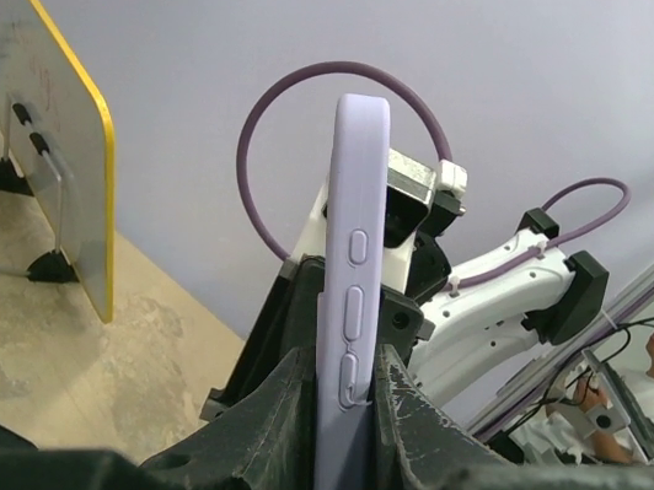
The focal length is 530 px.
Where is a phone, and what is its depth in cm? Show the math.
Pixel: (355, 205)
Edge pixels: (318, 324), (376, 327)
Apparent size = √((376 − 318)² + (327 − 324)²) = 58 px
Actual size ≈ 1.2 cm
Depth = focal length × actual size ÷ apparent size = 530 × 1.2 ÷ 58 = 11.0 cm
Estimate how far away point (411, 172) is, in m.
0.23
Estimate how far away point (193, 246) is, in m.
0.80
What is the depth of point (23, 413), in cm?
43.4
